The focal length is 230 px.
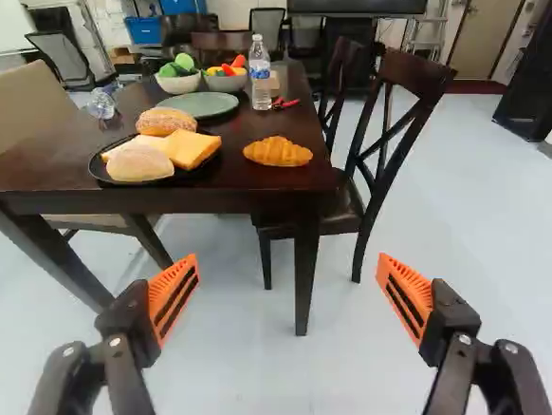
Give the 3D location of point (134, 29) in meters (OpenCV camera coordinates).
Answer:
(-1.974, -2.472, 3.274)

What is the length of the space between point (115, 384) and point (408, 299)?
0.492 ft

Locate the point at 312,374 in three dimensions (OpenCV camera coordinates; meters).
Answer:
(0.124, 0.573, 0.756)

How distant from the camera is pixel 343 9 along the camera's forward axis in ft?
8.391

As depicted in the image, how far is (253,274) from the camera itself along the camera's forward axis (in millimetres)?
1064

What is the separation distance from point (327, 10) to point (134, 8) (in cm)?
279.7

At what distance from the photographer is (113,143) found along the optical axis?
0.540 metres

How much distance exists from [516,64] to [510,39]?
0.396m

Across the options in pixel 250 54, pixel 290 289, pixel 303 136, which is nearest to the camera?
pixel 303 136

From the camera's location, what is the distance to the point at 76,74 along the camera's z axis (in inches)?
97.98

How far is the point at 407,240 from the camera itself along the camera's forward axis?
3.901 ft

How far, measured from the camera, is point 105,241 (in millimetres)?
1237

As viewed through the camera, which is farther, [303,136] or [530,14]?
[530,14]

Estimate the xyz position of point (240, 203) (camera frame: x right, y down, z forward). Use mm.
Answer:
(-67, -7, 433)

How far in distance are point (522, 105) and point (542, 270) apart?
2.098m

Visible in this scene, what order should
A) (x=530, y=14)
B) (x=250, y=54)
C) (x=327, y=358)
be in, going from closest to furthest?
(x=250, y=54) < (x=327, y=358) < (x=530, y=14)

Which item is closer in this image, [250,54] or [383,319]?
[250,54]

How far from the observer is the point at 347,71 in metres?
0.881

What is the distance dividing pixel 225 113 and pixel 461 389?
2.527 feet

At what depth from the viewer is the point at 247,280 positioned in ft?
3.419

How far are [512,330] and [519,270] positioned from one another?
367 millimetres

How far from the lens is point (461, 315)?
0.346ft
